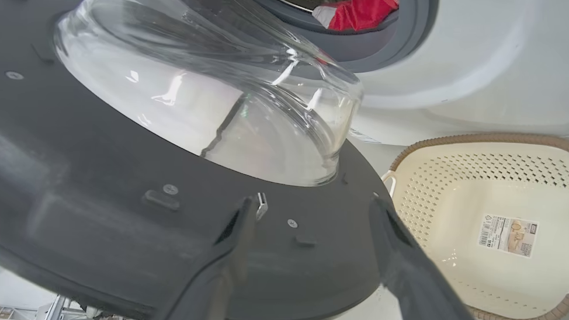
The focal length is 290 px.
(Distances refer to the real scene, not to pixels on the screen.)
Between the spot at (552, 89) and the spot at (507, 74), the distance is 4 centimeters.
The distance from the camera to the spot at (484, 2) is 22 centimeters.
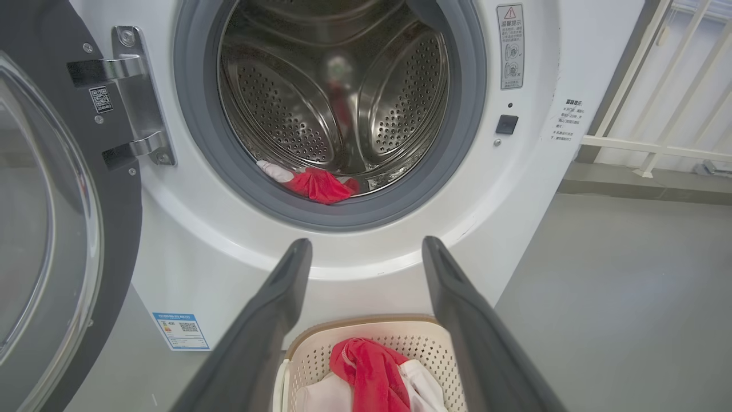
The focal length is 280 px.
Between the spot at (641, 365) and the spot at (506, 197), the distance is 61 centimeters.
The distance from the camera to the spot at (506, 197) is 37 centimeters.
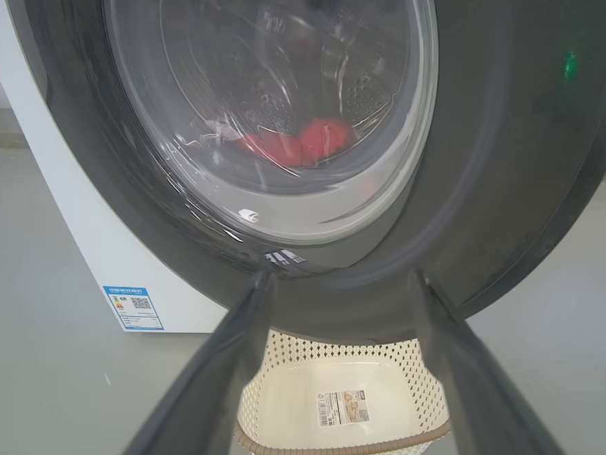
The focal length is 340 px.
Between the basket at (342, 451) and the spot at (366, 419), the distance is 18 centimeters.
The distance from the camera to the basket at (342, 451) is 33 centimeters.
